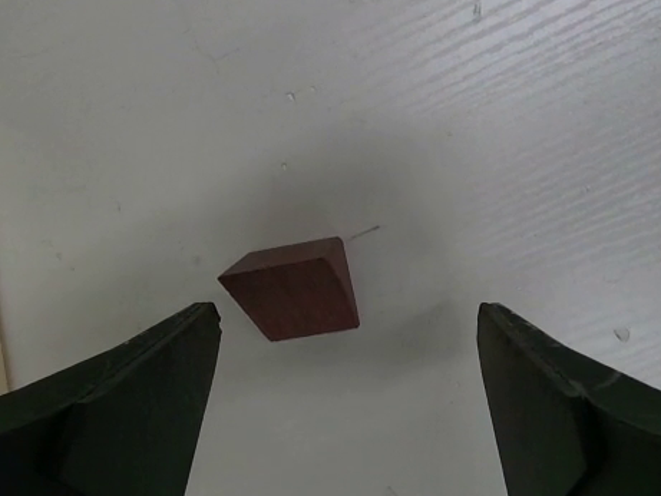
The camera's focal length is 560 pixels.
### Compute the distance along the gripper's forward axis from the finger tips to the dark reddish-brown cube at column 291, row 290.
About 0.006 meters

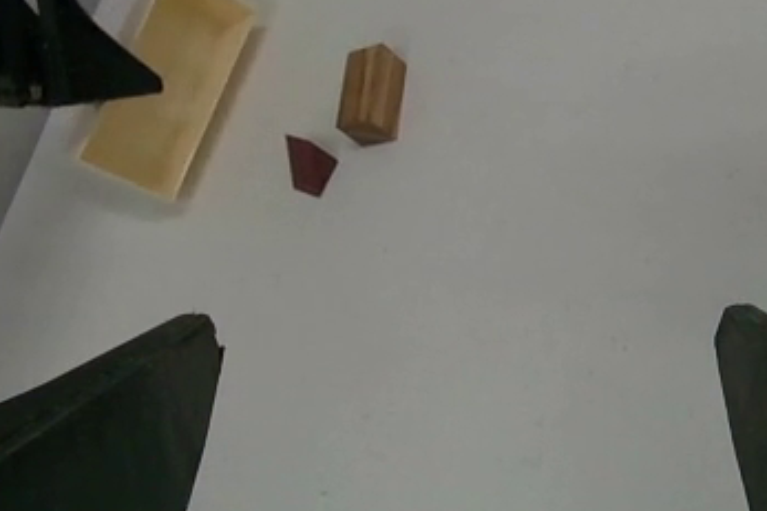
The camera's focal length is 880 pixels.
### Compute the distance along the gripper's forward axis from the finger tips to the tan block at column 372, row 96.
About 0.339 meters

